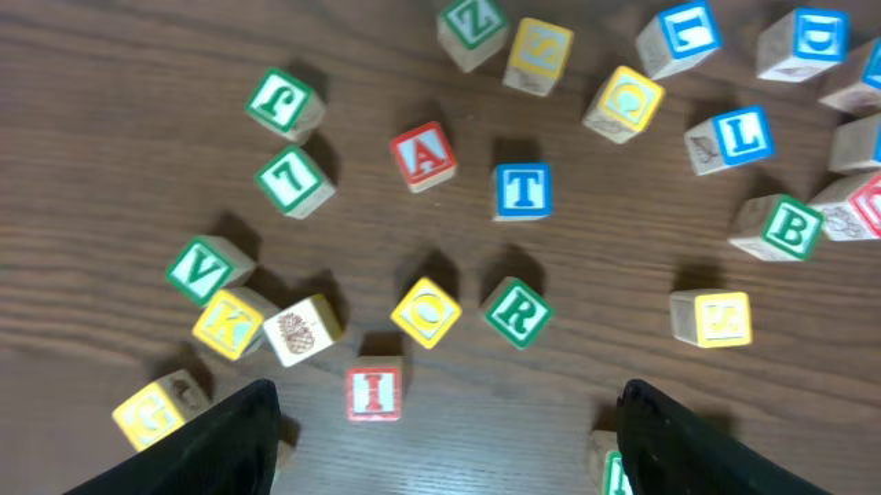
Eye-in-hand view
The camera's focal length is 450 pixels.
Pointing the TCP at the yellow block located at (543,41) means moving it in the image up.
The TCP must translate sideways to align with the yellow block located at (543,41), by two inches right.
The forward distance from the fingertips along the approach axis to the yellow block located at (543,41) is eight inches.
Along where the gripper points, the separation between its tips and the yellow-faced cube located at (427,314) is five inches.
